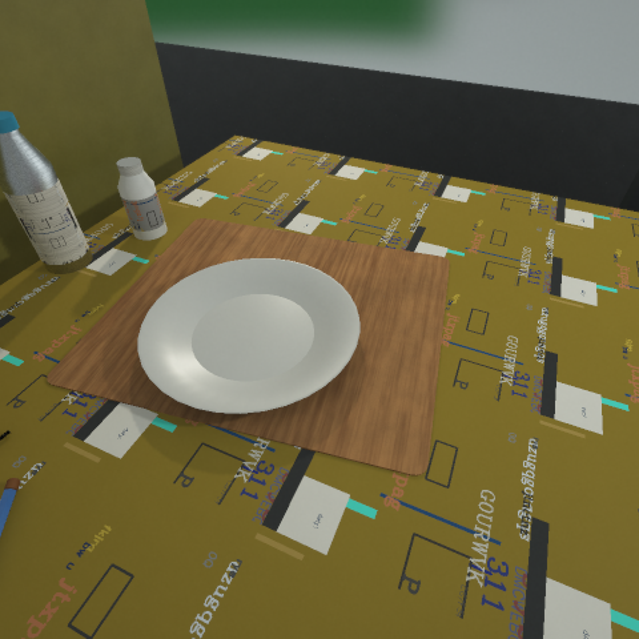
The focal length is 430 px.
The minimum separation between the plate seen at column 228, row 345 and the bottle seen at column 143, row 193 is 0.14 m.
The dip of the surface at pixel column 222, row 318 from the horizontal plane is 0 degrees.
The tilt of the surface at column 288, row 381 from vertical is 70 degrees.
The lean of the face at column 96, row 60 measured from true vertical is 0 degrees.
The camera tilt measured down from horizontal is 44 degrees.
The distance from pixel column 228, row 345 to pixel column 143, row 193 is 0.27 m.
